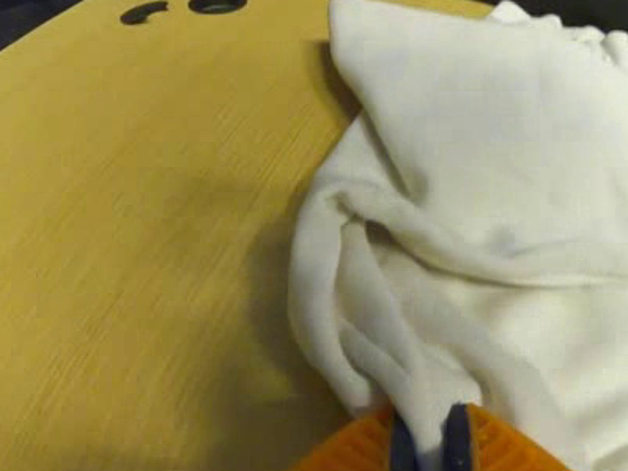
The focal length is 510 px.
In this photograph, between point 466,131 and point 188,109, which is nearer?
point 466,131

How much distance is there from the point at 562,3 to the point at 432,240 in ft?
1.137

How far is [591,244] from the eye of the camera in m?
0.206

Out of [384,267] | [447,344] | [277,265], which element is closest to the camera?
[447,344]

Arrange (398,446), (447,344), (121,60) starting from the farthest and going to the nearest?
(121,60)
(447,344)
(398,446)

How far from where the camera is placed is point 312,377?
0.634ft

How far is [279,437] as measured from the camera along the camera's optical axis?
0.179 meters

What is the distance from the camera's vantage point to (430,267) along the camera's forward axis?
0.206 meters

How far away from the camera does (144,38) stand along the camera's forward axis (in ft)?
1.239

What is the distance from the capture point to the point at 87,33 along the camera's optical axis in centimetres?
39.2

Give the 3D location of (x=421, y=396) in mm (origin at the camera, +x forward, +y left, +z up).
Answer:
(136, -28, -53)

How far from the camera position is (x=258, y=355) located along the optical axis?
0.201 m

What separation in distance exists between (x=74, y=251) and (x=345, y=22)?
215mm

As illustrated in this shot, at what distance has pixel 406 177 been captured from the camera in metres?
0.237

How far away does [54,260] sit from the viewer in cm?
23.5

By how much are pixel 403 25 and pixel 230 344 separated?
8.90 inches

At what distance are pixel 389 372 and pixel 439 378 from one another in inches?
0.73

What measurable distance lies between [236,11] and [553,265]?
0.355 metres

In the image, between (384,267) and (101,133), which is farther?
(101,133)

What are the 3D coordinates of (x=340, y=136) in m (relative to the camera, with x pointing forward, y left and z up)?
(0.287, -0.014, 0.065)

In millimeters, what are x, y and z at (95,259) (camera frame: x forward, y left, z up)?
(235, 110, -15)

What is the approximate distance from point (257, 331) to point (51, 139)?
20.8cm

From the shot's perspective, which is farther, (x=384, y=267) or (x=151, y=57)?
(x=151, y=57)
